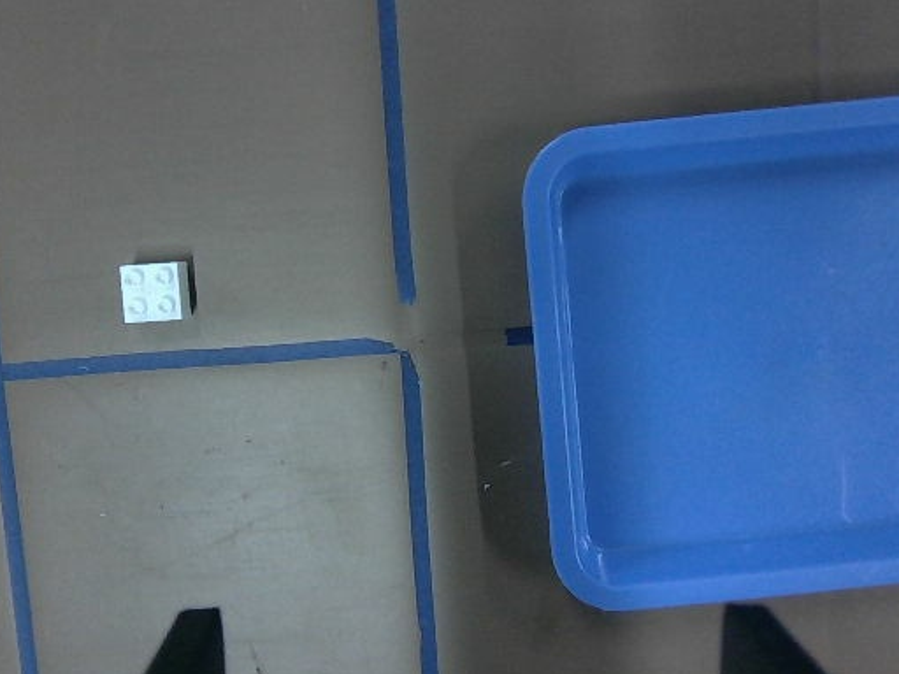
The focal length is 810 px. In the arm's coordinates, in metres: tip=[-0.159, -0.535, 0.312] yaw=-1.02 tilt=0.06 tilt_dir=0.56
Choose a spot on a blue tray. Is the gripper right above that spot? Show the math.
Blue tray: pixel (750, 276)
Going straight down, the gripper lands at: (440, 393)
Error right in the picture ~ 0.179 m
Error up in the picture ~ 0.066 m
Picture right, in the arm's axes = (cos(yaw), sin(yaw)) = (cos(-1.02), sin(-1.02)) = (0.523, -0.852)
Picture up, in the arm's axes = (-sin(yaw), cos(yaw)) = (0.852, 0.523)
Move = error right * picture right + error up * picture up = 0.179 * (0.523, -0.852) + 0.066 * (0.852, 0.523) = (0.150, -0.118) m
New position = tip + move = (-0.159, -0.535) + (0.150, -0.118) = (-0.009, -0.653) m
Distance to move = sqrt(0.150**2 + (-0.118)**2) = 0.191 m
Lined up (within 0.02 m)? 0.191 >= 0.02, so no
